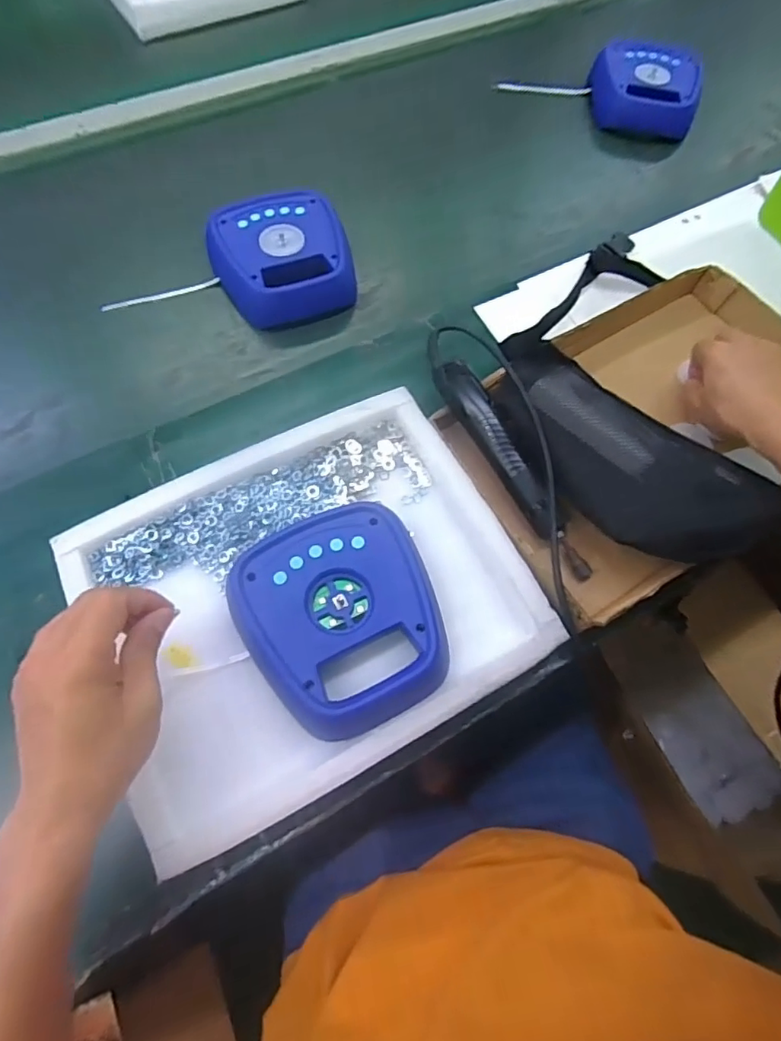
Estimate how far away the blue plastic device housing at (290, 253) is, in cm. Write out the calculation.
Endpoints: (214, 276), (348, 238)
Real size ≈ 16.6 cm
Apparent size = √((348 - 214)² + (276 - 238)²) = 139 px
Focal length ≈ 550 px
Depth = focal length · real size / apparent size = 550 · 16.6 / 139 = 65.7 cm
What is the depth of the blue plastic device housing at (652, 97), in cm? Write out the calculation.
Endpoints: (586, 86), (702, 86)
Real size ≈ 17.3 cm
Apparent size = 702 - 586 = 116 px
Depth = focal length · real size / apparent size = 550 · 17.3 / 116 = 82.0 cm
